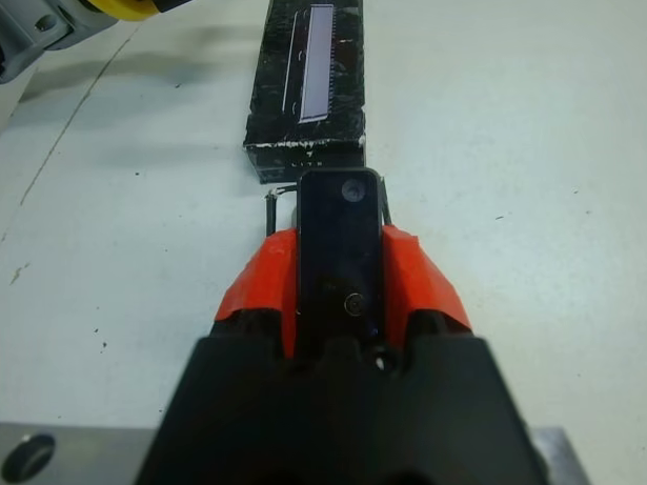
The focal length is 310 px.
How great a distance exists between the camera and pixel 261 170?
0.525 ft

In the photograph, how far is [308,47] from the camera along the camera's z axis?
0.171m

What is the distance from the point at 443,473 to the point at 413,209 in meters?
0.121

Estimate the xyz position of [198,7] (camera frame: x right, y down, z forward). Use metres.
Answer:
(-0.095, -0.179, 0.254)

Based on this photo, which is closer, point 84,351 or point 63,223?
point 84,351

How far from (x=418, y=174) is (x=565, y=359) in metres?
0.100

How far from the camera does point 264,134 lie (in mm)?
148

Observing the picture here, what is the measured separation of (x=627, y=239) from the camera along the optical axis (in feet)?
0.408

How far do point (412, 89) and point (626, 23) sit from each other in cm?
13.5

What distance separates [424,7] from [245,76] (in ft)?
0.410

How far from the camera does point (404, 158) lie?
0.161 metres

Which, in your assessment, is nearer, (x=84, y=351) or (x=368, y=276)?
(x=368, y=276)

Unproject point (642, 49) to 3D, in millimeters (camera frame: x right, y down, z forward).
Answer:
(178, -108, 167)

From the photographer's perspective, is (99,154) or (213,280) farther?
(99,154)

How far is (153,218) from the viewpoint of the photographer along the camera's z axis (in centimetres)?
16.9

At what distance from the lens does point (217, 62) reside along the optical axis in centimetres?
22.0

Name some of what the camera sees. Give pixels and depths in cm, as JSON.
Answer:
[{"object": "pale strip", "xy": [318, 55], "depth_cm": 16.7}]

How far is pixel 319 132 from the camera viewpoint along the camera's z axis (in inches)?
5.65
